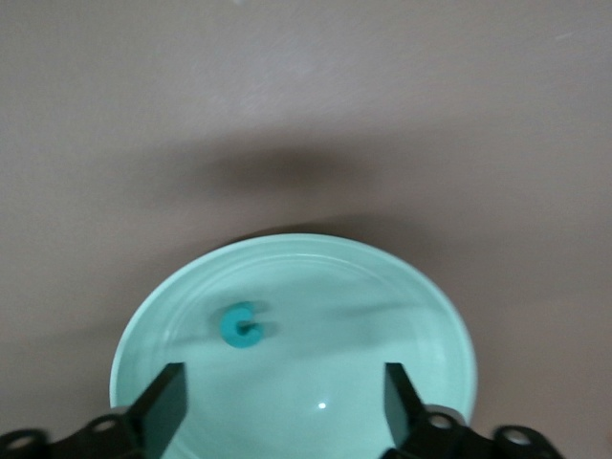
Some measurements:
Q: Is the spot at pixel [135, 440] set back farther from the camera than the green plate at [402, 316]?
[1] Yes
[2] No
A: [2] No
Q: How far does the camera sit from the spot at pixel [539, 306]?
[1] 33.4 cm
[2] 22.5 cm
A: [2] 22.5 cm
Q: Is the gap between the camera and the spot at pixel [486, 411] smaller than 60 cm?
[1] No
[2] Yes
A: [2] Yes
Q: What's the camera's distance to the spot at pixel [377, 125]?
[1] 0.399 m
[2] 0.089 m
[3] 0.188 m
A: [3] 0.188 m
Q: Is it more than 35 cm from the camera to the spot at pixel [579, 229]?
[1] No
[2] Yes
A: [1] No
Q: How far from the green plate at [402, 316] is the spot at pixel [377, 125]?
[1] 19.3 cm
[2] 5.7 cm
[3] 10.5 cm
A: [3] 10.5 cm
